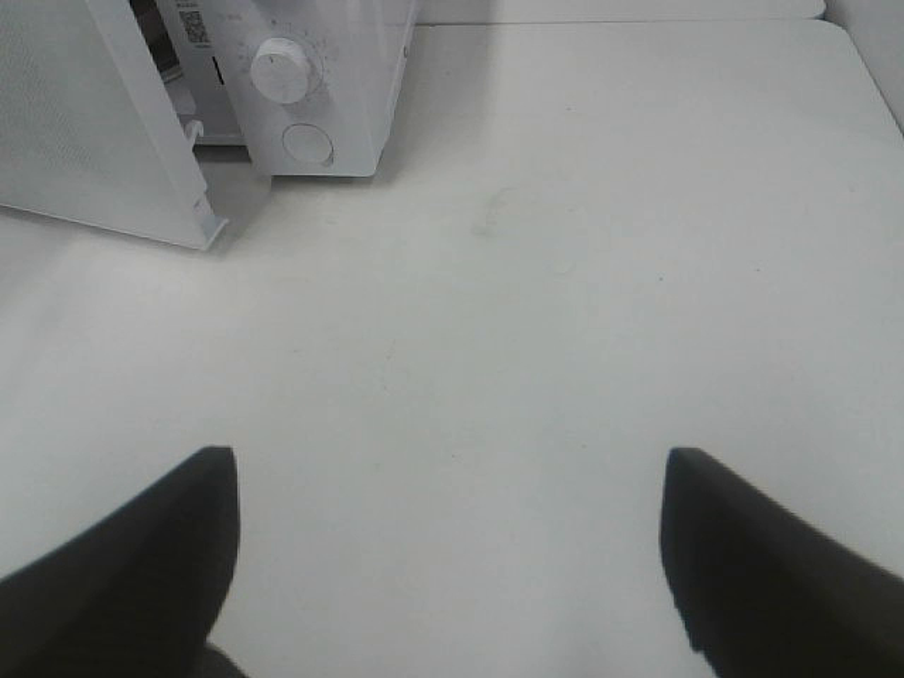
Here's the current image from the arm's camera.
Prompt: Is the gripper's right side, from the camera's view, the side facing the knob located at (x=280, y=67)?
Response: no

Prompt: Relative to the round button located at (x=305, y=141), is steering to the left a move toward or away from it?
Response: toward

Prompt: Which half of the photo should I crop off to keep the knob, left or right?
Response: right

